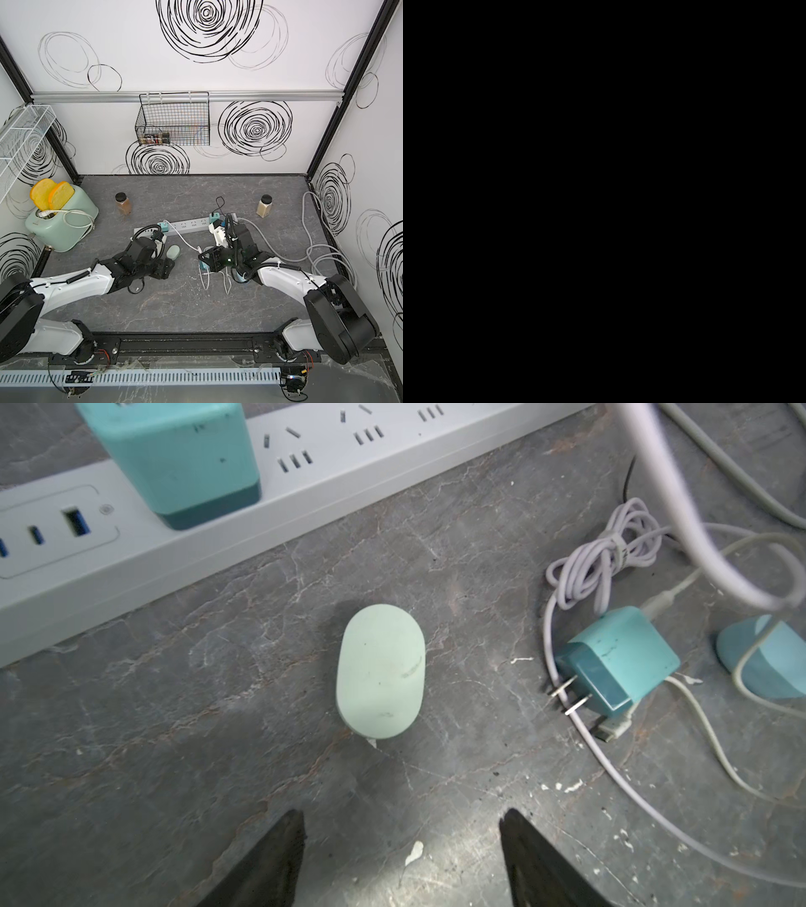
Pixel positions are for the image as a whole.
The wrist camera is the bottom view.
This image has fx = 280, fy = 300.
- distance camera to the power strip seen at (x=435, y=442) (m): 0.161
- sideways alignment to the power strip seen at (x=435, y=442) (m): right 0.020
- Camera frame vertical offset sign from the gripper axis for the power strip seen at (x=435, y=442): up
